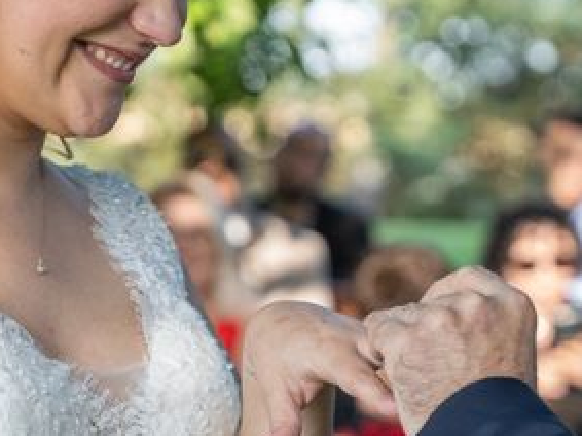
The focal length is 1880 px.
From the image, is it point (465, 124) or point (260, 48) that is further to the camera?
point (465, 124)

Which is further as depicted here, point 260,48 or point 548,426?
point 260,48

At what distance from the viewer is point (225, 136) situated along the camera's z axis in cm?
917

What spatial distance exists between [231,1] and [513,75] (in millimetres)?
30788

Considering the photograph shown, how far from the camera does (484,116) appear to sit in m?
38.1

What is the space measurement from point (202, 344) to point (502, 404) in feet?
3.60

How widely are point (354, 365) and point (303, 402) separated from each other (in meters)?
0.16

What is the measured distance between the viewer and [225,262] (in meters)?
8.11

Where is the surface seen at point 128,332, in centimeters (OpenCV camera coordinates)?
(-25, 18, 293)

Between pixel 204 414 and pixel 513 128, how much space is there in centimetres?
3570

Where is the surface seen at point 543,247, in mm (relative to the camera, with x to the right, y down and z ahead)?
(895, 107, 6626)

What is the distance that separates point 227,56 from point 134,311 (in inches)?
181

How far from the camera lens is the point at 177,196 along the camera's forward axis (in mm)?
7103

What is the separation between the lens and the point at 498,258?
6.82 metres

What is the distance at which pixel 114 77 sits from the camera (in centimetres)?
273

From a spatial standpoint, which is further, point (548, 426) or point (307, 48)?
point (307, 48)

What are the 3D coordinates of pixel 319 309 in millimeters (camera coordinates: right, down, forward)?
(41, 130, 2678)

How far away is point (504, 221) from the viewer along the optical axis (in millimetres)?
6928

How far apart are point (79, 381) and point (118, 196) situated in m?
0.54

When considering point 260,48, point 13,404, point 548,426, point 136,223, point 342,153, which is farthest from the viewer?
point 342,153

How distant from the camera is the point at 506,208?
7050 millimetres

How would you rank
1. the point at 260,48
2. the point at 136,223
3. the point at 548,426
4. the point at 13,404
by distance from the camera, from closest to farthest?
the point at 548,426 < the point at 13,404 < the point at 136,223 < the point at 260,48

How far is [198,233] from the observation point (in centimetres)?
706
